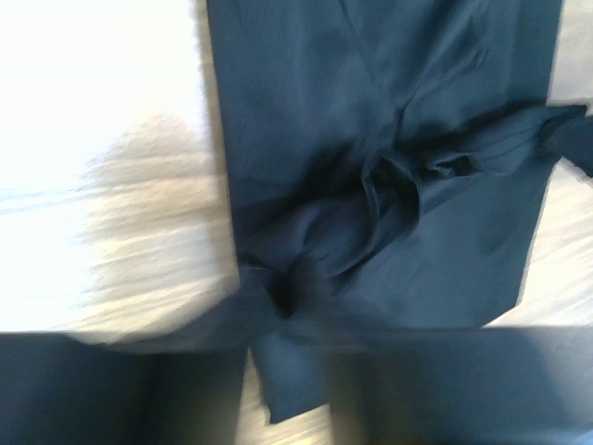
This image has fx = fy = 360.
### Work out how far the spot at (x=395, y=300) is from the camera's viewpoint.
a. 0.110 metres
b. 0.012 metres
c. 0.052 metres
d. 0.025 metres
a.

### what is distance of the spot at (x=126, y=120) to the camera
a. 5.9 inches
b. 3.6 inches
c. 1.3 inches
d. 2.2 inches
a.

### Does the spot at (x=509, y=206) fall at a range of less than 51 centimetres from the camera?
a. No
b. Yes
b.

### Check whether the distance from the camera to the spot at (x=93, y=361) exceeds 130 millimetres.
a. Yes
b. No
b.

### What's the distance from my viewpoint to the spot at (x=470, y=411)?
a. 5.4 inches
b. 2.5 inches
b.

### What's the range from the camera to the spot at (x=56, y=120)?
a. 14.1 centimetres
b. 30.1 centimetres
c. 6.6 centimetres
a.

